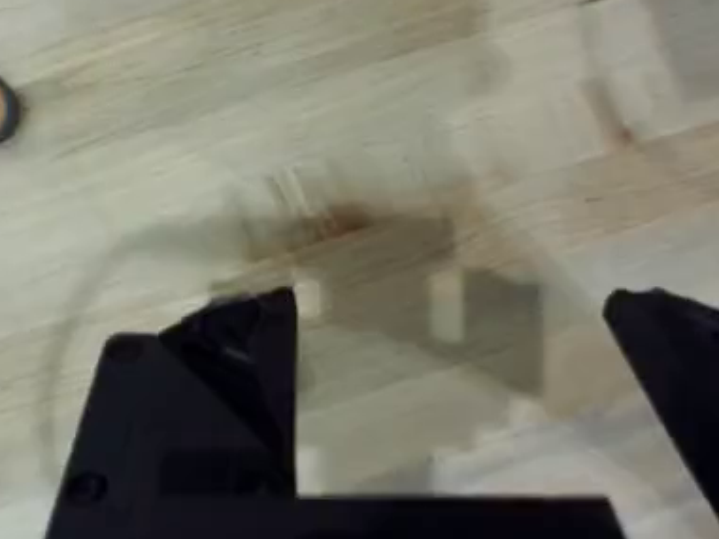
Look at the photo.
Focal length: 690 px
viewer distance to the spot at column 125, row 51 (centimeters): 38.7
Euclidean the spot at column 83, row 375–the spot at column 95, row 210 (centimeters): 9.5
depth reading for the spot at column 131, row 212 (centimeters): 38.5
distance from the spot at column 240, row 27 to the spot at column 153, row 153 (centimeters): 9.0
depth reading for the spot at column 83, row 375 (centimeters): 37.9
